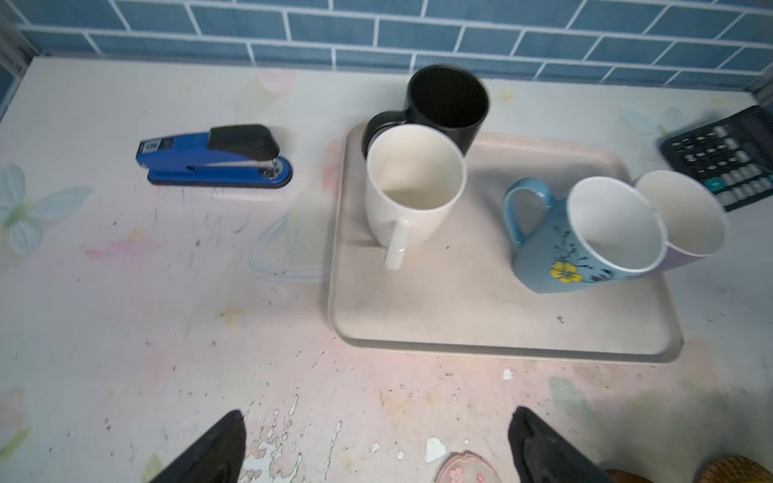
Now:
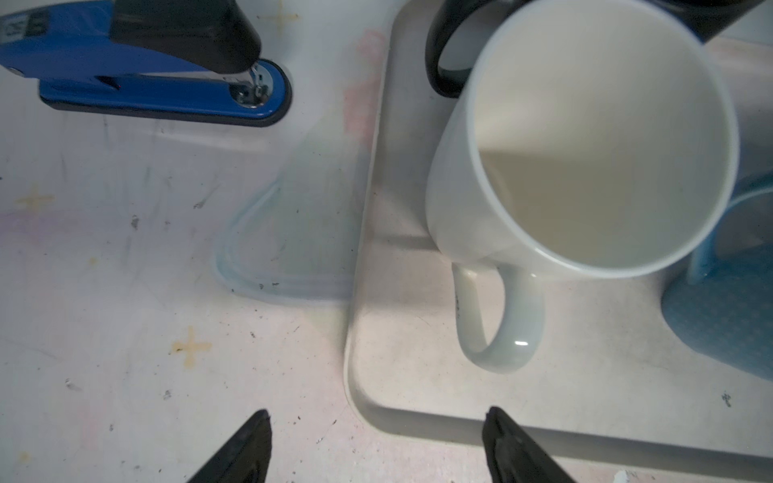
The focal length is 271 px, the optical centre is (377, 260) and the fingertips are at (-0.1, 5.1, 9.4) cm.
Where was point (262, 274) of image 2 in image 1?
[276, 267]
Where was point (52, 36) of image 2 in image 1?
[173, 149]
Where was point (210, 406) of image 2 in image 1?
[242, 349]
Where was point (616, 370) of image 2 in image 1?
[491, 307]
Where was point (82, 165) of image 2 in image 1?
[167, 213]
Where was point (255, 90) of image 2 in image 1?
[273, 170]
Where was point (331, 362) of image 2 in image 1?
[319, 315]
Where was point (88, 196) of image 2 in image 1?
[170, 230]
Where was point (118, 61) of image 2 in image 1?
[203, 158]
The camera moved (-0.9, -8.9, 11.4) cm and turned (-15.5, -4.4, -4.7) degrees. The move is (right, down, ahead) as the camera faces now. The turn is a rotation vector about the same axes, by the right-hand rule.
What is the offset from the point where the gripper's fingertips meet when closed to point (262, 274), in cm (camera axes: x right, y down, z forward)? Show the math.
In image 1: (276, 267)
Lens distortion: small
Corrected for the turn = (276, 267) rotated by (15.5, 4.4, 4.7) degrees = (299, 185)
Parallax in y = 185 - 274 = -89 px
Pixels from centre = 185 - 260 = -75 px
Depth = (focal length * move down - pixels from centre * move ahead) / parallax = (271 * (-8.9) - (-75) * 11.4) / (-89) = (-2411.9 - (-855)) / (-89) = -1556.9 / (-89) = 17.5 cm
Right of the camera = (x - centre x) * depth / focal length = (262 - 377) * 17.5 / 271 = -7.4 cm
Down from the camera = (y - centre y) * depth / focal length = (274 - 260) * 17.5 / 271 = 0.9 cm
Offset = (right, down, depth) - fingertips = (-7.4, 0.9, 17.5) - (-0.1, 5.1, 9.4) = (-7.3, -4.2, 8.1) cm
Would the fingertips close on that exact spot? no
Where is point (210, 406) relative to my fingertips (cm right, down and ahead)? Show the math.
In image 1: (242, 349)
Lens distortion: small
Corrected for the turn = (242, 349) rotated by (15.5, 4.4, 4.7) degrees = (269, 262)
Parallax in y = 262 - 406 = -144 px
Pixels from centre = 262 - 260 = 2 px
Depth = (focal length * move down - pixels from centre * move ahead) / parallax = (271 * (-8.9) - 2 * 11.4) / (-144) = (-2411.9 - 22.8) / (-144) = -2434.7 / (-144) = 16.9 cm
Right of the camera ≈ -10.3 cm
Down from the camera ≈ 8.4 cm
Offset = (right, down, depth) - fingertips = (-10.3, 8.4, 16.9) - (-0.1, 5.1, 9.4) = (-10.2, 3.3, 7.5) cm
Would the fingertips close on that exact spot? no
